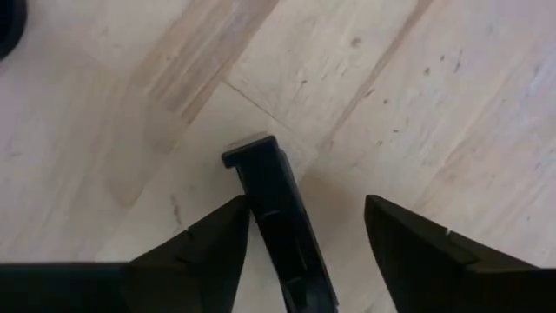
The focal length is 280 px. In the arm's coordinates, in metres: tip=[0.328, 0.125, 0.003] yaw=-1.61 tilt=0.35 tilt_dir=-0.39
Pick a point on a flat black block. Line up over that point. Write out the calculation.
Flat black block: at (282, 236)
Going straight down, the gripper lands at: (306, 205)
Gap right in the picture ≈ -0.011 m
Gap up in the picture ≈ -0.008 m
Picture right, in the arm's axes = (cos(yaw), sin(yaw)) = (cos(-1.61), sin(-1.61)) = (-0.039, -0.999)
Picture up, in the arm's axes = (-sin(yaw), cos(yaw)) = (0.999, -0.039)
Move = gap right × picture right + gap up × picture up = -0.011 × (-0.039, -0.999) + (-0.008) × (0.999, -0.039) = (-0.008, 0.011) m
Goal = tip + move = (0.328, 0.125) + (-0.008, 0.011) = (0.320, 0.136) m
Length of the move = √((-0.008)² + 0.011²) = 0.014 m
Lined up before the move (within 0.02 m)? 0.014 < 0.02, so yes
